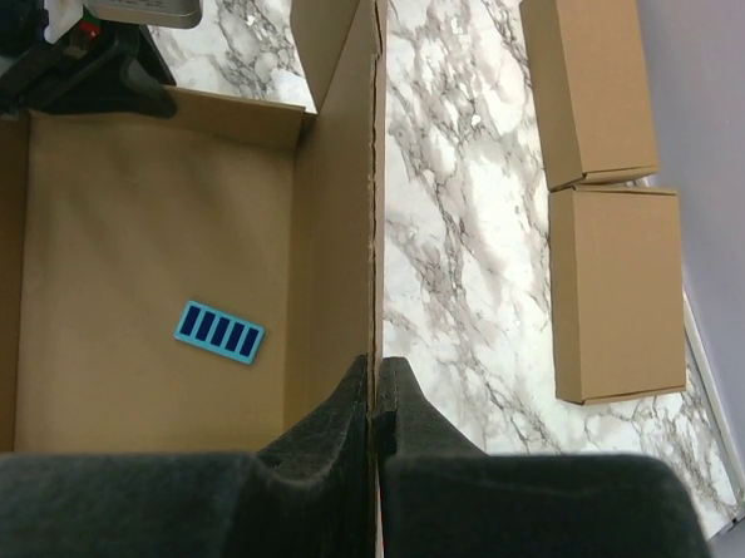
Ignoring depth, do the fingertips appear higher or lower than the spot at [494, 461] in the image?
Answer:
Higher.
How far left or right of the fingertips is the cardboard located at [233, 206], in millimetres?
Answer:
117mm left.
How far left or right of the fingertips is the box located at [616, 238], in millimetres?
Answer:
213mm right.
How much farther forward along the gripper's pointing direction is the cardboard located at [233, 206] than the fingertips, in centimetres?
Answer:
21.4cm.
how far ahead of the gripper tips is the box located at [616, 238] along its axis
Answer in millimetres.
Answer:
258mm.
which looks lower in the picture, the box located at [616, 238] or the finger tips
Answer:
The finger tips.
